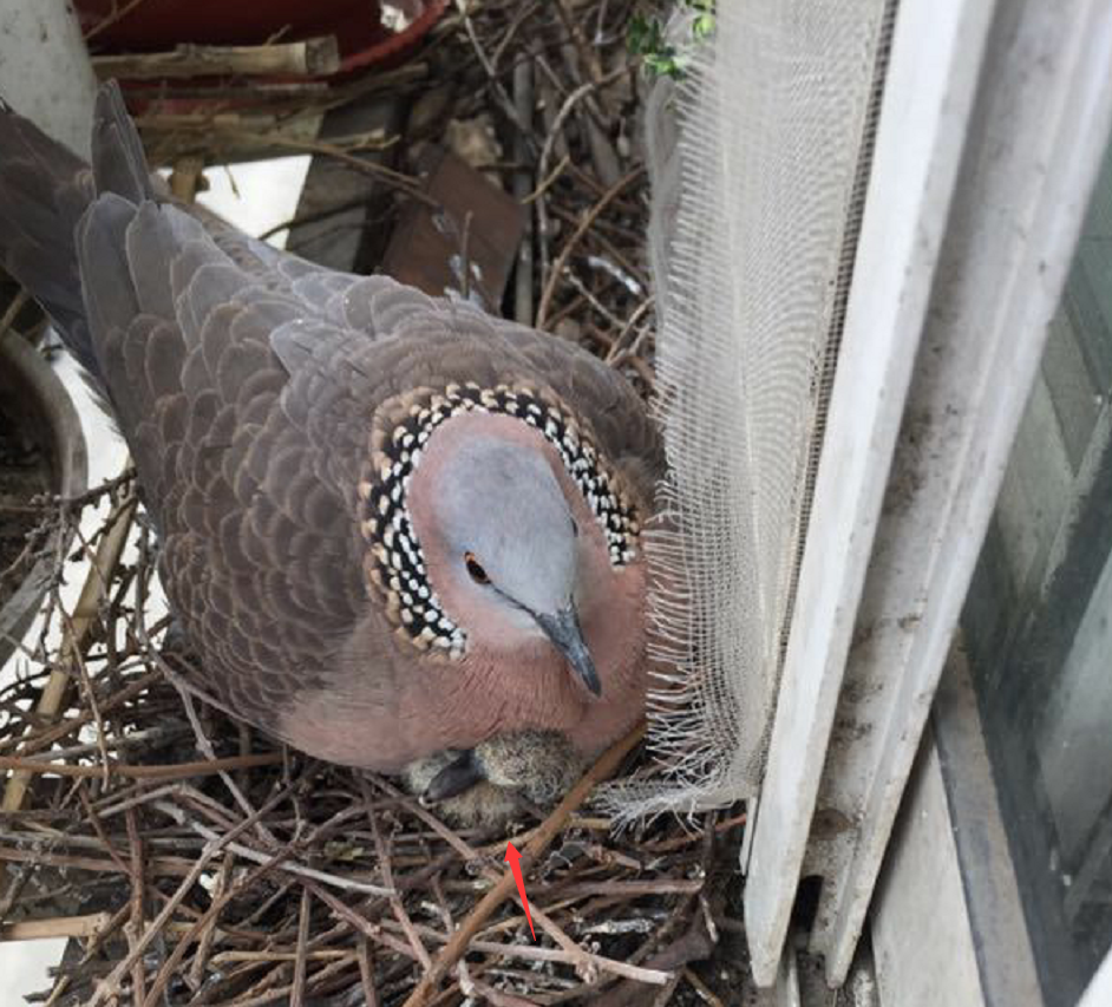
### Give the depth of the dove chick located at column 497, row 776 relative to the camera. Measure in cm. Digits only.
56.6

